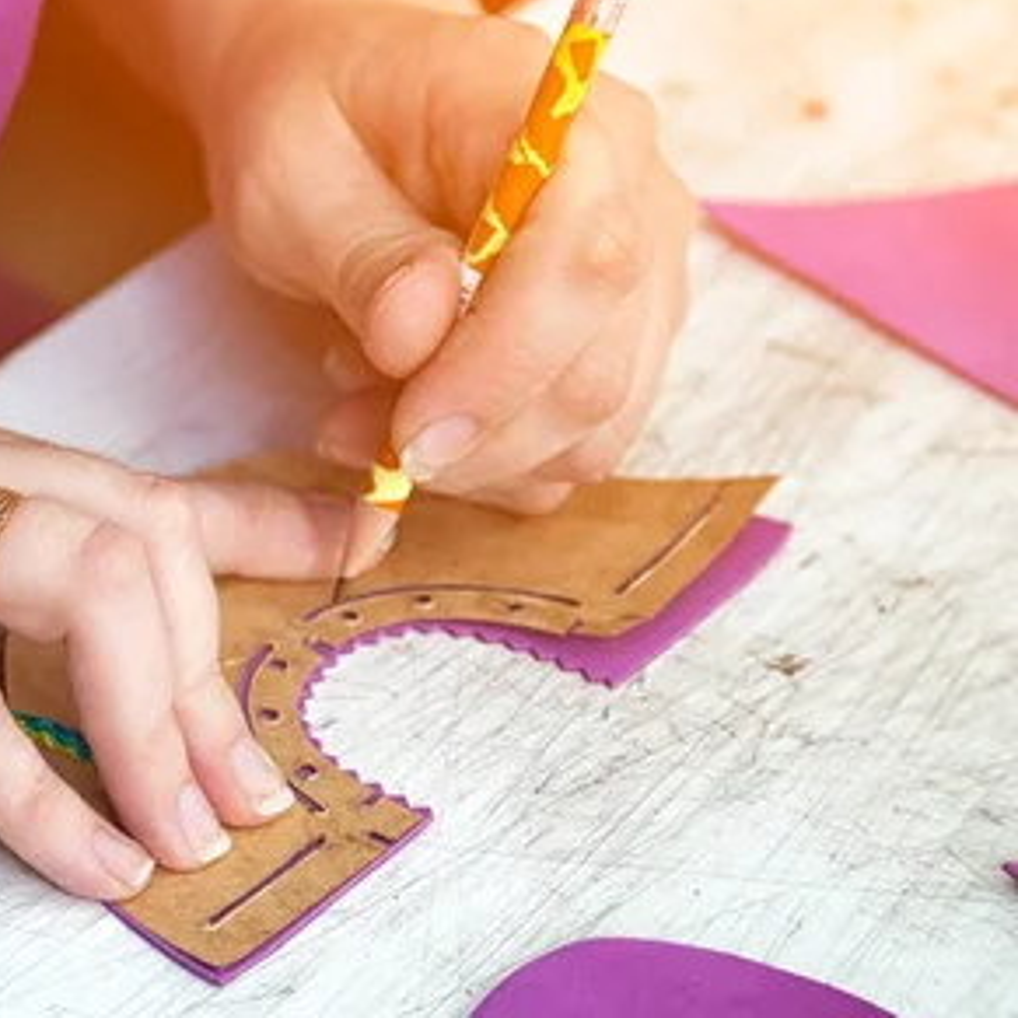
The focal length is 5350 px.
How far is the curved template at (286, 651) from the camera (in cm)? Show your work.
Opposite edges: (64, 725), (776, 479)
Physical size ≈ 15.4 cm
Size in pixels = √((776 − 64)² + (725 − 479)²) = 753 px
Distance from the camera = focal length × physical size / size in pixels = 5350 × 15.4 / 753 = 109.4 cm
